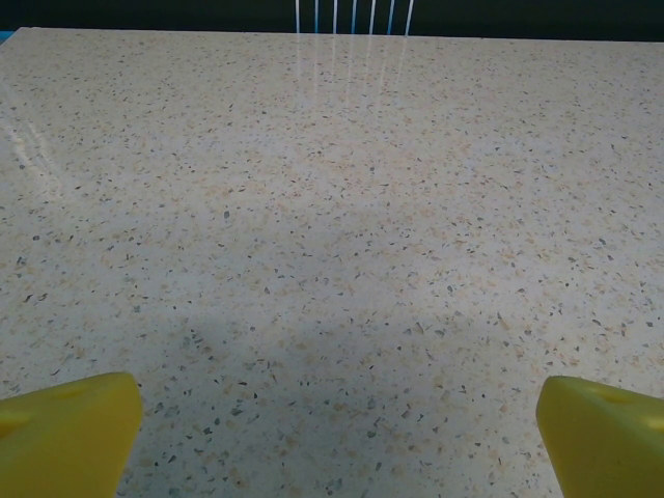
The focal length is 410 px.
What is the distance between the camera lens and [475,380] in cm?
17.1

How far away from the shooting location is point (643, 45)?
0.402m

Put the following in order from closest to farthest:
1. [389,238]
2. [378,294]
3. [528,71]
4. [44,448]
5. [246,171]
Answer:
[44,448]
[378,294]
[389,238]
[246,171]
[528,71]

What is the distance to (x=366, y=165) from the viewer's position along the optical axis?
26.2cm

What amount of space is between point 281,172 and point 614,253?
19.7 centimetres

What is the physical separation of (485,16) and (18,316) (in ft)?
1.538

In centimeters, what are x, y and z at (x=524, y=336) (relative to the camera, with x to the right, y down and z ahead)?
(8.9, 4.1, 18.5)

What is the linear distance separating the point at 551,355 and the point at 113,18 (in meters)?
0.477

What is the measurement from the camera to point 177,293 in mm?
194

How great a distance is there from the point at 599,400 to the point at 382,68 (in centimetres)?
33.0

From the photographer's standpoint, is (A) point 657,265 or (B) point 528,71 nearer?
(A) point 657,265

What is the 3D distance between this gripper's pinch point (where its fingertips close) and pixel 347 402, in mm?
76

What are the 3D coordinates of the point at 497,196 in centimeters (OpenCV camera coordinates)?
(10.1, -3.2, 24.6)

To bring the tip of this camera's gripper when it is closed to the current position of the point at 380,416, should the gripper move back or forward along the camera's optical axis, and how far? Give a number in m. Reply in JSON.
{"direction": "forward", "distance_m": 0.067}

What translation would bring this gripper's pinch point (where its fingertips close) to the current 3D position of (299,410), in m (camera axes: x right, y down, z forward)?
(-0.014, 0.030, 0.068)

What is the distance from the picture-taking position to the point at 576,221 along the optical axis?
0.770 ft

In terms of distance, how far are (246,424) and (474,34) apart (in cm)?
44.4

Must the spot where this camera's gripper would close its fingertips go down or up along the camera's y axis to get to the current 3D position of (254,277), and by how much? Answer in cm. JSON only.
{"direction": "up", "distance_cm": 2.0}

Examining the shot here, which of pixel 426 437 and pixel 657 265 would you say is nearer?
pixel 426 437

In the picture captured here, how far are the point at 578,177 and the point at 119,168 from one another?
0.295 metres

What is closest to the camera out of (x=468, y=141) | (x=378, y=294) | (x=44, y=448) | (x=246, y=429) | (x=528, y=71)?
(x=44, y=448)

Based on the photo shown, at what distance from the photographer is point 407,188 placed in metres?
0.249

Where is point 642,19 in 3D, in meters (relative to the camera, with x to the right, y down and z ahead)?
(0.329, -0.243, 0.425)

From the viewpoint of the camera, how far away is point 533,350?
181 millimetres

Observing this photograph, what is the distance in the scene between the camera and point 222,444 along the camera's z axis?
5.96 inches

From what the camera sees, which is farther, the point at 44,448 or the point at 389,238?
the point at 389,238

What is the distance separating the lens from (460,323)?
7.42 inches
